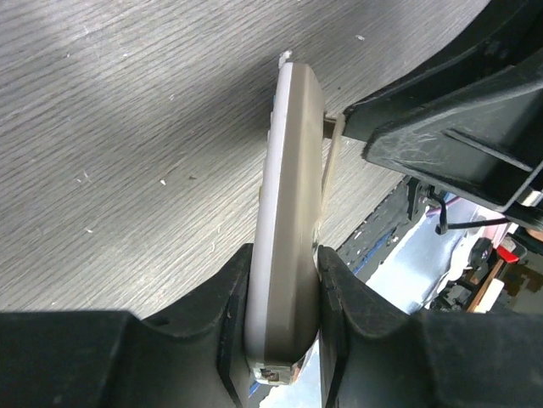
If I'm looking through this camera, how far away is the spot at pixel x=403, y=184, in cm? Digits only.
38.1
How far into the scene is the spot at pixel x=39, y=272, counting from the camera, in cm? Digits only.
14.0
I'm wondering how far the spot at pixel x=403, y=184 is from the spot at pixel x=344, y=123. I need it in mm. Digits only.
233
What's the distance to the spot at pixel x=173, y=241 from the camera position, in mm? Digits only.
181
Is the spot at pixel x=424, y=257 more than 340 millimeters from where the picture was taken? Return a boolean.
True
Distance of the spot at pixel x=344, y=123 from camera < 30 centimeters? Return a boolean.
True
